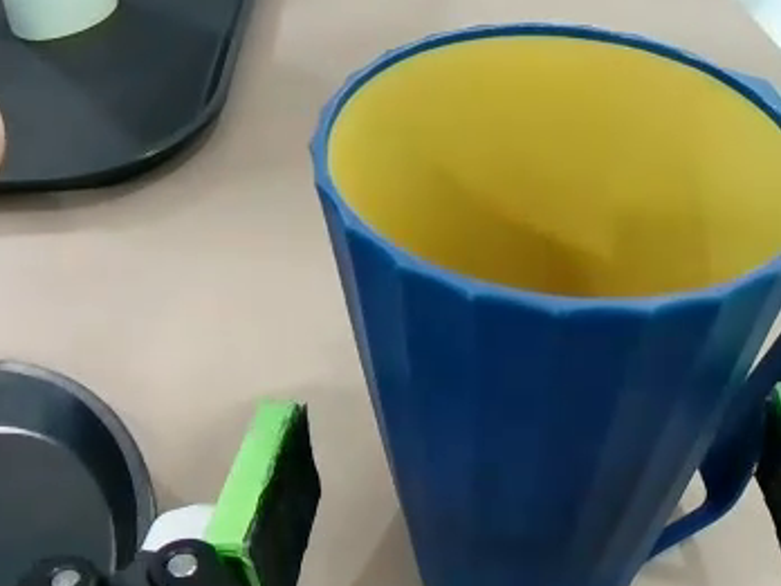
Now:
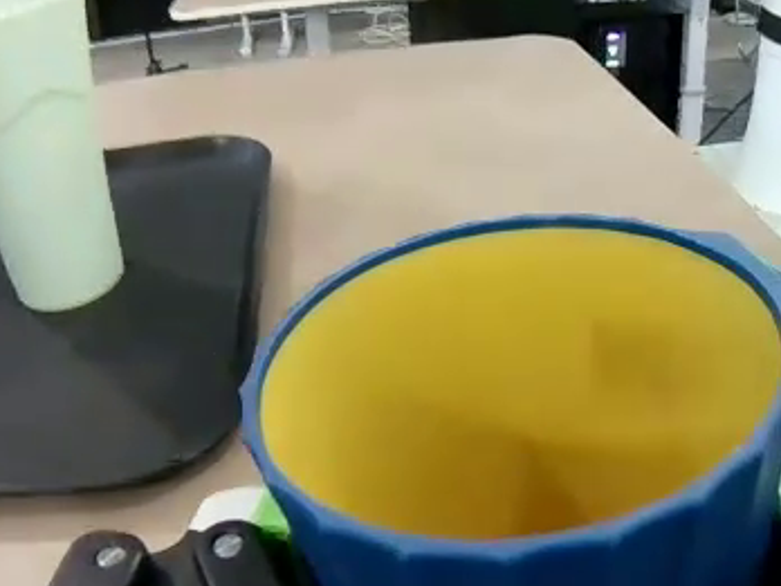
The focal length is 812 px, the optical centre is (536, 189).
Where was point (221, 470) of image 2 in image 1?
[179, 179]
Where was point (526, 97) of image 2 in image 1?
out of view
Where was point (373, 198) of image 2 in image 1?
out of view
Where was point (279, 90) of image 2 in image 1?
out of view
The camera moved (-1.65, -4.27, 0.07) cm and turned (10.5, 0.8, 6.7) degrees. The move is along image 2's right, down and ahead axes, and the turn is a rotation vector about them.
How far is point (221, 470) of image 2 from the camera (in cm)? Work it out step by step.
Same point in image 1: (179, 179)
Lens distortion: too large to triangulate
Estimated depth ≈ 28.3 cm
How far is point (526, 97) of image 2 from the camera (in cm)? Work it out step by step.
Same point in image 1: out of view, so can't triangulate
Estimated depth ≈ 65.5 cm
